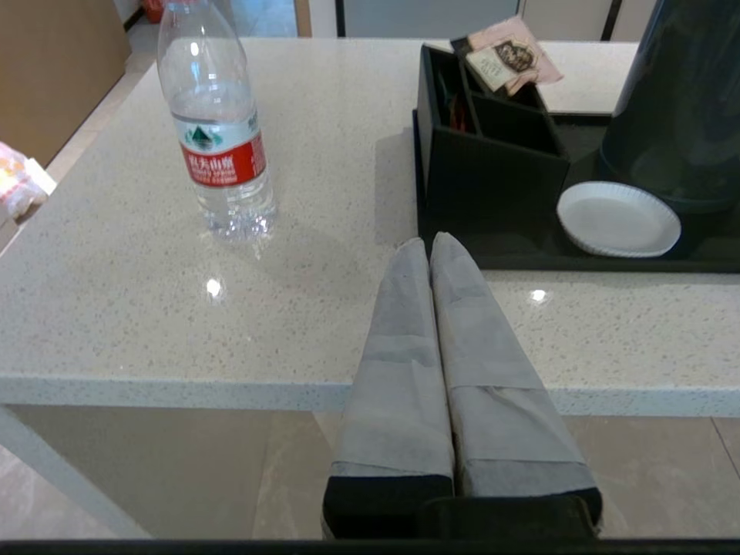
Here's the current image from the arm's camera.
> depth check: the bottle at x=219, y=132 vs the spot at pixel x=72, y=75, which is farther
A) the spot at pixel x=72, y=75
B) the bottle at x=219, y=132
A
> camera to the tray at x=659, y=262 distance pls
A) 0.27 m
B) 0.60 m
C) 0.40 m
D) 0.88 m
C
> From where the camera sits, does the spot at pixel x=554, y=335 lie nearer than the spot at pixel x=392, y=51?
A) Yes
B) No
A
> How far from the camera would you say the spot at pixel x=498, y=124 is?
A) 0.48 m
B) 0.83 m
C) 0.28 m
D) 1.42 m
A
